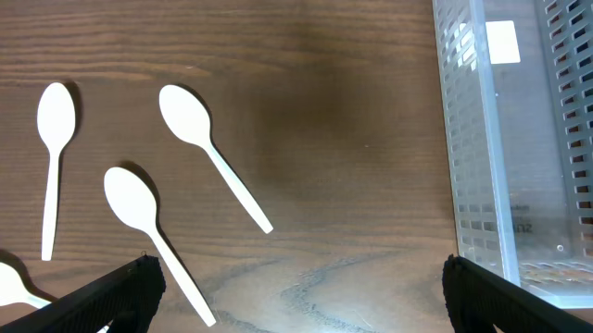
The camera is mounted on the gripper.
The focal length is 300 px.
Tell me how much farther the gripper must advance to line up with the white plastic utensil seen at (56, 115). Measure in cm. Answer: 21.6
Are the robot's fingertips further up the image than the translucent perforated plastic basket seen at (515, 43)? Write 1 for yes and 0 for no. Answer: 0
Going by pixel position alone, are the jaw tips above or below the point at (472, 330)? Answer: above
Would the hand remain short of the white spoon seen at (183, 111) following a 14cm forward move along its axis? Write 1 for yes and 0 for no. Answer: 1
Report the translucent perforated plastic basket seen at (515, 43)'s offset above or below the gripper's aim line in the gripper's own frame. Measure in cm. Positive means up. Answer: +5.3
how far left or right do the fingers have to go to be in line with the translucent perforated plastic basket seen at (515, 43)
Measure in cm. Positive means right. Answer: +21.5
